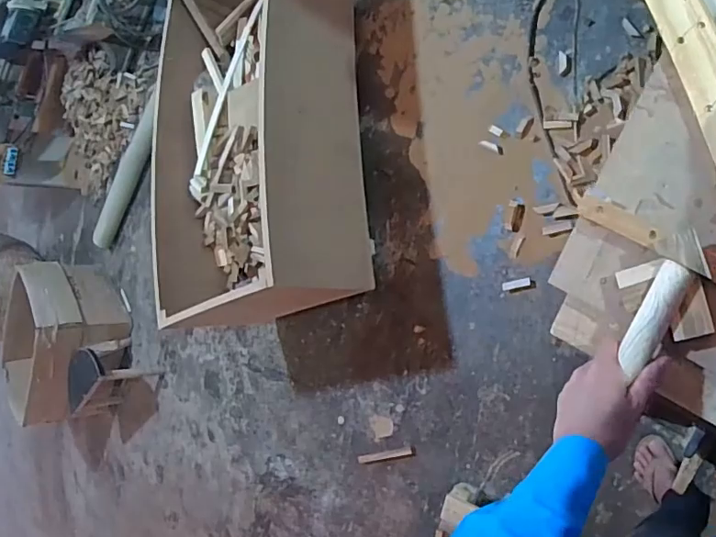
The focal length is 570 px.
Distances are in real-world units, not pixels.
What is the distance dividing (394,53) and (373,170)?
42.6 cm

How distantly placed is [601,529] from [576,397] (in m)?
1.037

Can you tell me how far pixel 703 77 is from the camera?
0.516m

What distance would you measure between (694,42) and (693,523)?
103.2 centimetres

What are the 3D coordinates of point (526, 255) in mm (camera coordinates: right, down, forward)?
(456, -37, 1501)

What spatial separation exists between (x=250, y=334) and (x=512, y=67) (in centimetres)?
129.3

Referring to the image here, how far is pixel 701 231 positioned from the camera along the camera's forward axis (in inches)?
20.37

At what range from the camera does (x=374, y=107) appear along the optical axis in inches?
73.84

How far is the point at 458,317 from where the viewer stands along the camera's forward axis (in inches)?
63.10

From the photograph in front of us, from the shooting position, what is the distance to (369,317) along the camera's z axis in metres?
1.803

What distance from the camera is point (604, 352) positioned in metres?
0.546

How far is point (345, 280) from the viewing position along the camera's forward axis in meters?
1.692

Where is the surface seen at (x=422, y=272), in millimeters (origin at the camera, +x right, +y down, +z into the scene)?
(194, 13, 1690)

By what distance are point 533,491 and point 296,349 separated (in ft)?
5.157

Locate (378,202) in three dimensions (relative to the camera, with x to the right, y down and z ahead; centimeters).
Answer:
(5.8, -20.7, 181.6)

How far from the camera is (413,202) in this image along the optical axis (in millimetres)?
1726

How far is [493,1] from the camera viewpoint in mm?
1666
